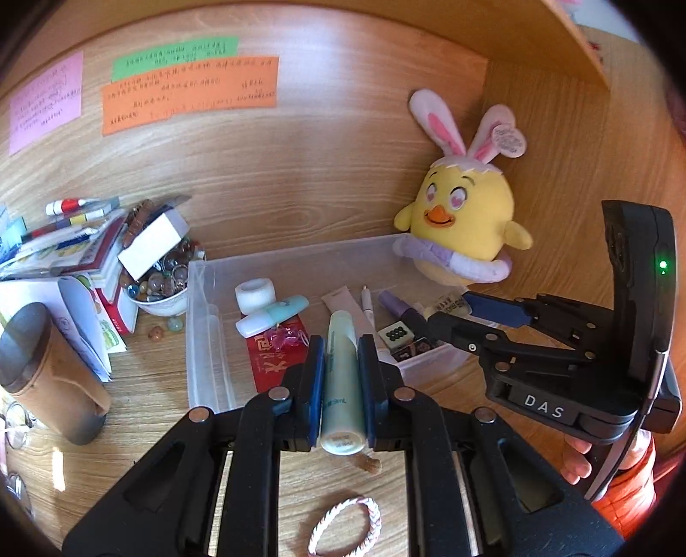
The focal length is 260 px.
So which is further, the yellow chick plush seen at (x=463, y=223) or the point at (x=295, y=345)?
The more distant is the yellow chick plush seen at (x=463, y=223).
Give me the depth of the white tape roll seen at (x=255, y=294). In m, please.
Close to 0.235 m.
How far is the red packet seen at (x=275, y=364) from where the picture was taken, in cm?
It's about 18.5 cm away.
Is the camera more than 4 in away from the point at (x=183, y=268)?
Yes
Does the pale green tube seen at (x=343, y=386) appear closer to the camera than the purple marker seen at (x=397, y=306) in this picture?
Yes
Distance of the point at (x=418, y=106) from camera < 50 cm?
Yes
